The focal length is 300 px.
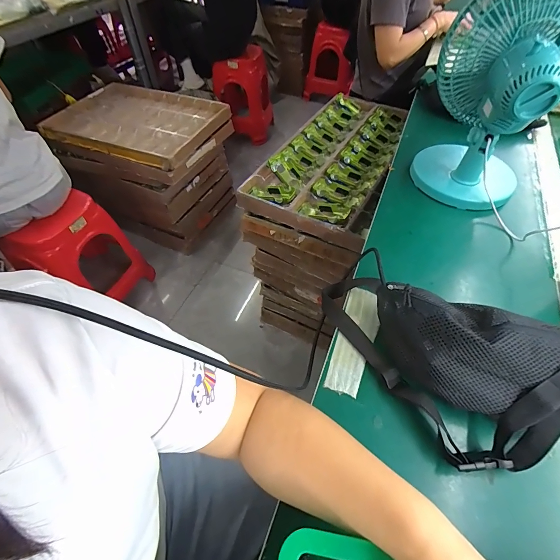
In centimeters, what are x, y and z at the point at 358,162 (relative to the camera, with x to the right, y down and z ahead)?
(22.3, -33.5, 86.7)

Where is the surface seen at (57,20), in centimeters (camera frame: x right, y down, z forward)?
(-81.4, -94.9, 111.6)

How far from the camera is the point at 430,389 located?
36.4 cm

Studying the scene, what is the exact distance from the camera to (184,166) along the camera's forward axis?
1.161 meters

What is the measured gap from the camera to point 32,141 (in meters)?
0.863

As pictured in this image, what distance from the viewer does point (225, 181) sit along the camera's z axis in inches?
60.98

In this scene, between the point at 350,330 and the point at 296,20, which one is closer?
the point at 350,330

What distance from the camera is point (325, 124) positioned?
97.4 cm

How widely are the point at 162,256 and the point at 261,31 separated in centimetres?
171.9

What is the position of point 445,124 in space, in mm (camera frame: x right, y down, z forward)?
(403, -380, 743)

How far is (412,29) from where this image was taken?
3.360 feet

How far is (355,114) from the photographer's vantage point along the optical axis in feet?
3.365

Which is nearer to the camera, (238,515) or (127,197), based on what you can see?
(238,515)

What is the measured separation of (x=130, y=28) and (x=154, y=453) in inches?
73.11

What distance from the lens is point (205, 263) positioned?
1.488 metres

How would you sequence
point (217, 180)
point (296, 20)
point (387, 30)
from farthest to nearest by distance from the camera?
point (296, 20), point (217, 180), point (387, 30)

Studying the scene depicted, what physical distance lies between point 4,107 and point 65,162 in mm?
504

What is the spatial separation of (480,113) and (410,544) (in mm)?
620

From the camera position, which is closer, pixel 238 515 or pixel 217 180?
pixel 238 515

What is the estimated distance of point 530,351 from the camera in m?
0.323

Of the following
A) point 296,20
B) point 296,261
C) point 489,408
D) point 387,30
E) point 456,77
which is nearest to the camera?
point 489,408

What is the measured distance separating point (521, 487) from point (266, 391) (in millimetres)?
286

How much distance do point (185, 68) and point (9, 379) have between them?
2276mm
